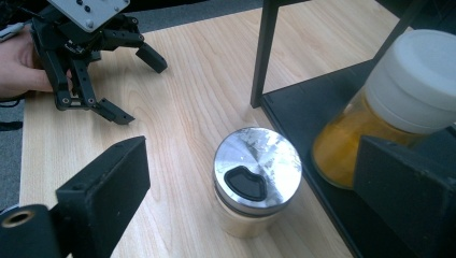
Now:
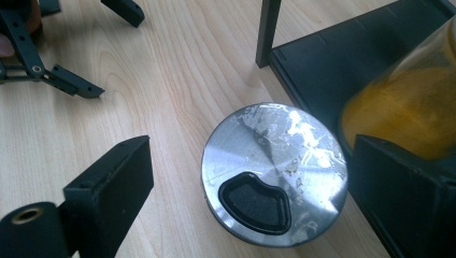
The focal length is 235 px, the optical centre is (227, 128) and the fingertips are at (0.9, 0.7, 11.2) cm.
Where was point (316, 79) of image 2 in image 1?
[296, 117]
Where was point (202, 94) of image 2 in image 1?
[208, 125]
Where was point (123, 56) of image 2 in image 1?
[147, 94]
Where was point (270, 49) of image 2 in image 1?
[261, 95]
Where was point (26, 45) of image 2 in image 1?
[86, 84]
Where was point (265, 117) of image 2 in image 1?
[254, 135]
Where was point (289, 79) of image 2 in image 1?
[275, 117]
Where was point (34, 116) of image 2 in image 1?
[75, 137]
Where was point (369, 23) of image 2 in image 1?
[336, 78]
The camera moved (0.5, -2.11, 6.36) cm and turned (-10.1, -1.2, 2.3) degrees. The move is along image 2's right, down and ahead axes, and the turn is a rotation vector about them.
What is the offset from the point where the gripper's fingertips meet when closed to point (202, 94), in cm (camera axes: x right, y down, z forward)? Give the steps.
Same point in image 1: (208, 125)
Lens distortion: small, but the parallax is too slight for a reliable depth
Depth ≈ 23.8 cm
Right of the camera = (x - centre x) × depth / focal length = (202 - 227) × 23.8 / 235 = -2.5 cm
Down from the camera = (y - centre y) × depth / focal length = (94 - 128) × 23.8 / 235 = -3.4 cm
From the fingertips = (right, down, depth) - fingertips = (-2.5, -3.4, 23.8) - (0.9, 0.7, 11.2) = (-3.4, -4.1, 12.6) cm
Would the fingertips close on that exact spot? no
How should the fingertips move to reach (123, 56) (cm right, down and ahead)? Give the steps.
Same point in image 1: (147, 94)
Lens distortion: small
With the camera's turn undone = (147, 94) rotated by (10.1, 1.2, -2.3) degrees = (147, 54)
Shift in x = 147 - 123 = 24 px
Pixels from centre = 147 - 227 = -80 px
Depth = (focal length × move right - pixels from centre × move ahead) / shift = (235 × 0.5 - (-80) × 6.36) / 24 = (117.5 - (-508.8)) / 24 = 626.3 / 24 = 26.1 cm
Right of the camera ≈ -11.7 cm
Down from the camera ≈ -8.1 cm
From the fingertips = (right, down, depth) - fingertips = (-11.7, -8.1, 26.1) - (0.9, 0.7, 11.2) = (-12.6, -8.8, 14.9) cm
Would the fingertips close on that exact spot? no
